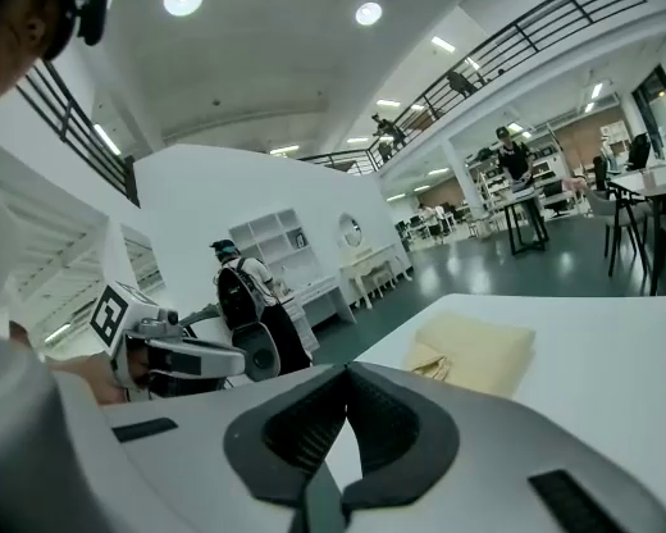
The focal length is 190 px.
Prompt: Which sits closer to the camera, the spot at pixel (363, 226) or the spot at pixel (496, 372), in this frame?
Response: the spot at pixel (496, 372)

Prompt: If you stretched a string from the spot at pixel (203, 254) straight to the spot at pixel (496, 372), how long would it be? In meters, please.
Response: Straight line: 2.99 m.

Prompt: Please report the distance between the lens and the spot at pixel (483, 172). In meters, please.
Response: It's roughly 3.46 m from the lens.

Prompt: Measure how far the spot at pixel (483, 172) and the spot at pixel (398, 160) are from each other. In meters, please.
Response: Best guess: 2.30 m.

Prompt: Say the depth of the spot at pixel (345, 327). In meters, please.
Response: Approximately 2.74 m.

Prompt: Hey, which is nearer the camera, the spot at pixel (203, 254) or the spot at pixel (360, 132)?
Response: Pretty sure it's the spot at pixel (203, 254).

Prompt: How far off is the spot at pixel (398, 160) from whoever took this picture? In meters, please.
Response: It's about 4.90 m away.

